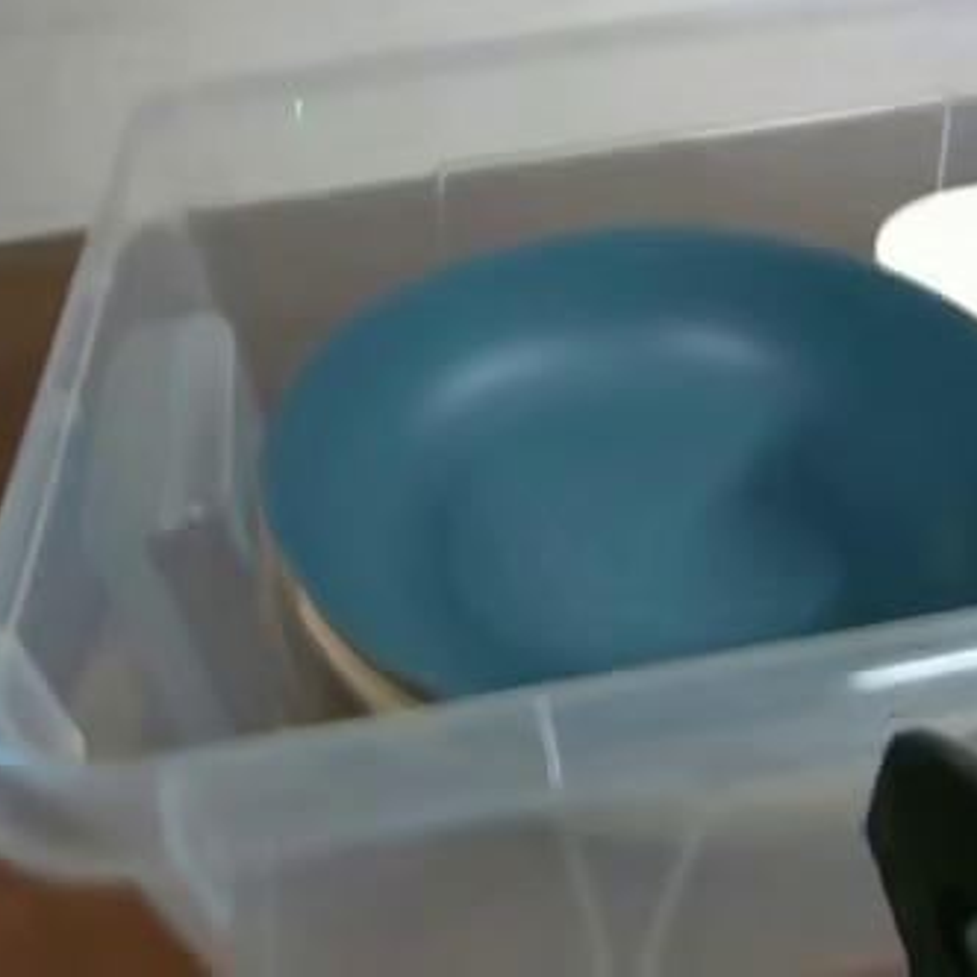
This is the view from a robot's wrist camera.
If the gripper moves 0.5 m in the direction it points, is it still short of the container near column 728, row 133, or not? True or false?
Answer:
False
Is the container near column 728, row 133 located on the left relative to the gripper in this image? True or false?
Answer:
False
